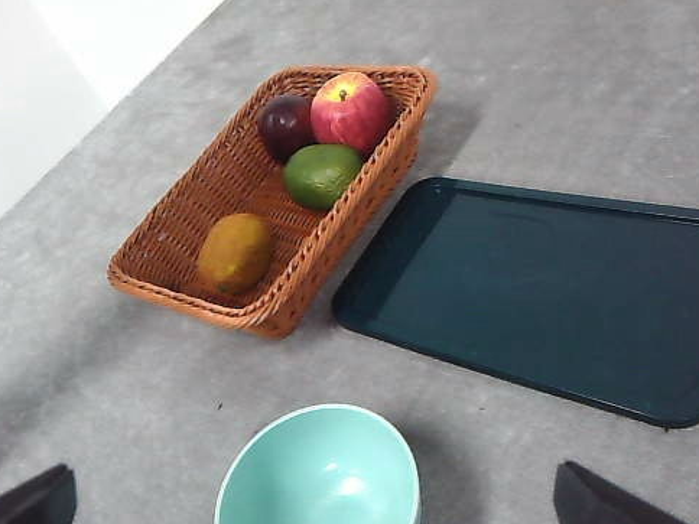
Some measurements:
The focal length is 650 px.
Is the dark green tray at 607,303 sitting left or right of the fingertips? right
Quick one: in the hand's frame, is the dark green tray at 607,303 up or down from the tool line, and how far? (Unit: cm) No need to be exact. 7 centimetres down
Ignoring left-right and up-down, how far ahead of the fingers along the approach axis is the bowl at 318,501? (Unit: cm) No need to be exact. 23 centimetres
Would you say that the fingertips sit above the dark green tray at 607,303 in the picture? no
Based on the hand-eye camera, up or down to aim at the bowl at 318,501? down
